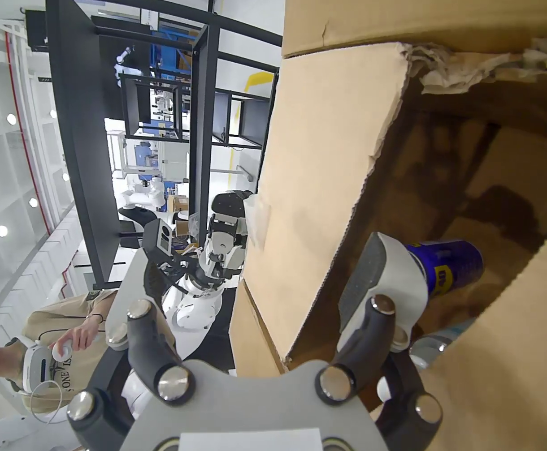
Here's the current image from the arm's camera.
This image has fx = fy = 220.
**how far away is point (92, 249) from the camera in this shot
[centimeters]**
roughly 57.8 cm

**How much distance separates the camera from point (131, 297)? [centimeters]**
roughly 8.4 cm

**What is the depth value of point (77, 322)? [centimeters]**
roughly 71.9 cm

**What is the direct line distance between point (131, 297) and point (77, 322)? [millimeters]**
roughly 962 mm

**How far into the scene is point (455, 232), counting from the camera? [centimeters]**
roughly 19.8 cm

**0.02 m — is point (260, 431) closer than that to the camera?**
no

